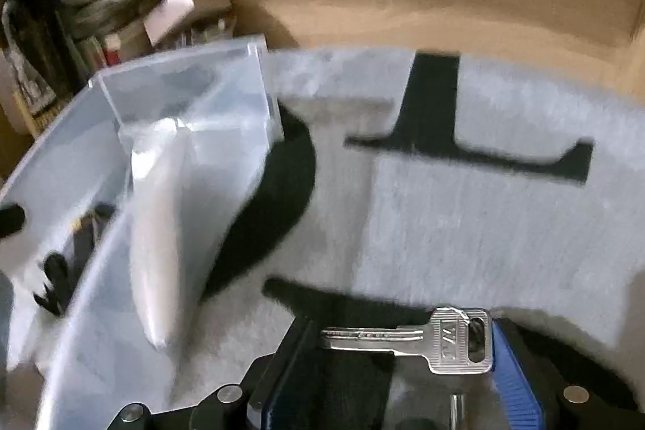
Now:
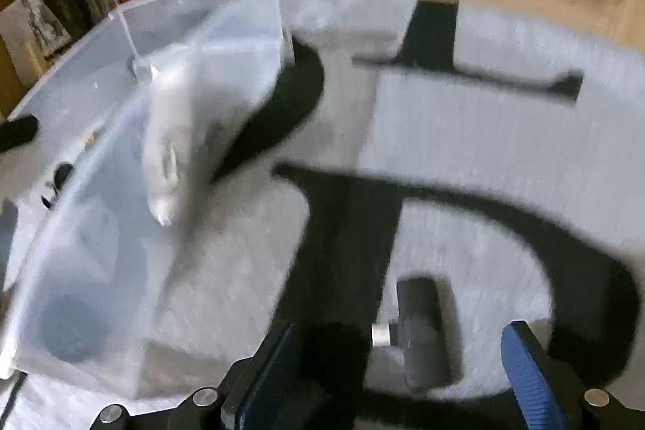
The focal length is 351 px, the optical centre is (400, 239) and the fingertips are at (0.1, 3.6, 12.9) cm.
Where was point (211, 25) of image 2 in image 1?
[195, 99]
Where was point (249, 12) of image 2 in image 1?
[233, 87]
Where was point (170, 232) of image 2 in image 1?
[164, 353]
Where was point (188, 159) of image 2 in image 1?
[177, 263]
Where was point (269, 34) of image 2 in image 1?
[254, 112]
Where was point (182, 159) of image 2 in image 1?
[171, 262]
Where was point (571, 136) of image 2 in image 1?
[581, 223]
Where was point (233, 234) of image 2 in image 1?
[228, 360]
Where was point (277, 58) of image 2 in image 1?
[265, 140]
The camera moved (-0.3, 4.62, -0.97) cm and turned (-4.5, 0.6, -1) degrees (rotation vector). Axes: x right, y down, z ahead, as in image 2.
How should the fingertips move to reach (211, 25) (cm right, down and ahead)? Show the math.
In image 1: (195, 99)
Lens distortion: too large to triangulate
Depth ≈ 20.8 cm
Right of the camera ≈ -14.9 cm
Down from the camera ≈ -16.8 cm
Offset = (right, down, depth) − fingertips = (-14.9, -16.8, 20.8) − (0.1, 3.6, 12.9) = (-15.0, -20.4, 7.9) cm
Between the fingers? no
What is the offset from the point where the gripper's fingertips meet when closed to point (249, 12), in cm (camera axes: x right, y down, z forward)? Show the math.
In image 1: (233, 87)
Lens distortion: too large to triangulate
Depth ≈ 20.0 cm
Right of the camera ≈ -11.1 cm
Down from the camera ≈ -16.7 cm
Offset = (right, down, depth) − fingertips = (-11.1, -16.7, 20.0) − (0.1, 3.6, 12.9) = (-11.2, -20.3, 7.1) cm
Between the fingers? no
